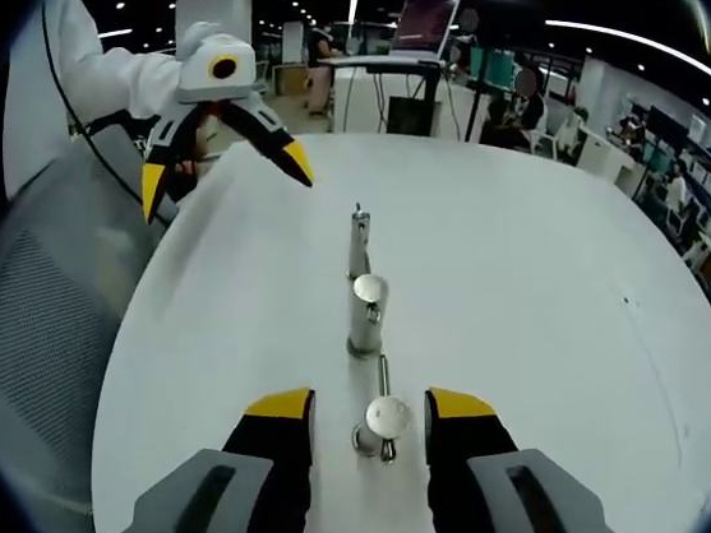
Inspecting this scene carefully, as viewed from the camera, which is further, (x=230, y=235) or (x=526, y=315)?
(x=230, y=235)

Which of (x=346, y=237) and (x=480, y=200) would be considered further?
(x=480, y=200)

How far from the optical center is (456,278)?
0.24m

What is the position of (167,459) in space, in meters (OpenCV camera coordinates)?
(-0.126, 0.128, 0.112)

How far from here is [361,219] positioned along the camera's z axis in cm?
19.1

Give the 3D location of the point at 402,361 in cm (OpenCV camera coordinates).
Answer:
(3.3, 6.7, 18.2)

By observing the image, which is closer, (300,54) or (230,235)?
(230,235)

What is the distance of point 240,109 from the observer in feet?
0.74

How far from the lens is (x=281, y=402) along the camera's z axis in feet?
0.30

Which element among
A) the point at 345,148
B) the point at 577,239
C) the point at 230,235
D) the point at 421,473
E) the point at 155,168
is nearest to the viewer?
the point at 421,473

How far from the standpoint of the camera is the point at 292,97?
4286mm

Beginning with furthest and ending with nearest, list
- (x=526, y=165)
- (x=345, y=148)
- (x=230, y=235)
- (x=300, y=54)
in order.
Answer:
(x=300, y=54), (x=526, y=165), (x=345, y=148), (x=230, y=235)

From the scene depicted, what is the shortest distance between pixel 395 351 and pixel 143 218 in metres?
0.33

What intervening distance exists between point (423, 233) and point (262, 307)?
0.596 feet

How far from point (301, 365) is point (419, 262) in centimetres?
14.6

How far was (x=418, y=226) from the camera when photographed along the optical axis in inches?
11.63

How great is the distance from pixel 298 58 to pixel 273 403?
547.0cm

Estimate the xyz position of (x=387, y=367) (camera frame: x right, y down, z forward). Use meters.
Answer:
(0.022, 0.070, 0.176)

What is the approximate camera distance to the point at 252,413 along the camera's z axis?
84mm

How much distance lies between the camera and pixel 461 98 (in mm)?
1538

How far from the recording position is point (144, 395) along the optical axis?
0.14 metres

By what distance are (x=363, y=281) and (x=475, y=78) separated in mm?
1931

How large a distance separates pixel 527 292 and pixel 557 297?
4.1cm
